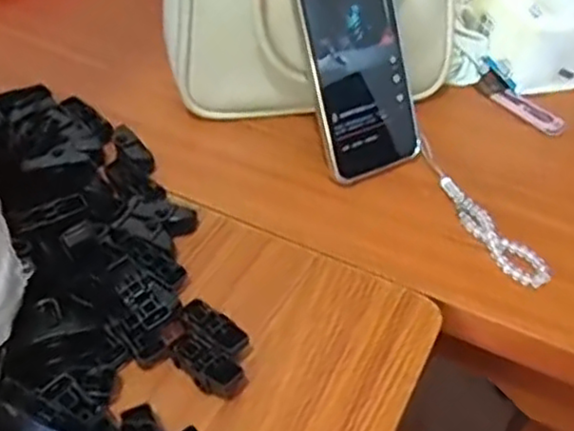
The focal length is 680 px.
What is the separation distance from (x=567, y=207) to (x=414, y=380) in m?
0.207

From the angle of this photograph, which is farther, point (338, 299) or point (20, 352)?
point (338, 299)

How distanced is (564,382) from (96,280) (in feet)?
0.989

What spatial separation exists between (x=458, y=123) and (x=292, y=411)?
307 millimetres

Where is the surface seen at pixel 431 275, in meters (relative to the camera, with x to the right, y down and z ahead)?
(0.098, 0.040, 0.454)

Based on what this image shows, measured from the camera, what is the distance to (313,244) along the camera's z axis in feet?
1.531

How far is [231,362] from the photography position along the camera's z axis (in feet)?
1.240

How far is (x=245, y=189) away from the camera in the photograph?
1.660 ft

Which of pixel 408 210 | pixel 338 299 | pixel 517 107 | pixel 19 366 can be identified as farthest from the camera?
pixel 517 107

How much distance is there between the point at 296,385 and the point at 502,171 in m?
0.255

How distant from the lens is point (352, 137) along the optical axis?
0.503 m

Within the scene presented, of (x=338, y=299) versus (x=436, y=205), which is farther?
(x=436, y=205)

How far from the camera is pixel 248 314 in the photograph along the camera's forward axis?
0.427m

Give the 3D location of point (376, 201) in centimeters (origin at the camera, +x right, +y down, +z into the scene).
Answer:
(6.7, -1.1, 50.3)

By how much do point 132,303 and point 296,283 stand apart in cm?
10.7

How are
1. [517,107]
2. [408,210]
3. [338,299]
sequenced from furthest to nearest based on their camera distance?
[517,107] > [408,210] > [338,299]

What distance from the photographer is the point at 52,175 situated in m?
0.462

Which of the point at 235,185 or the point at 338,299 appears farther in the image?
the point at 235,185

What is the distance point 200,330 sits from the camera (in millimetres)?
395

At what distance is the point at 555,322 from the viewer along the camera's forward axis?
427mm

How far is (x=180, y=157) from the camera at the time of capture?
53.0 cm

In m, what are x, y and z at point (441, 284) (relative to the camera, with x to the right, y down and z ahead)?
(0.103, 0.046, 0.447)

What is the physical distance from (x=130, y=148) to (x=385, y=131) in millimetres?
190
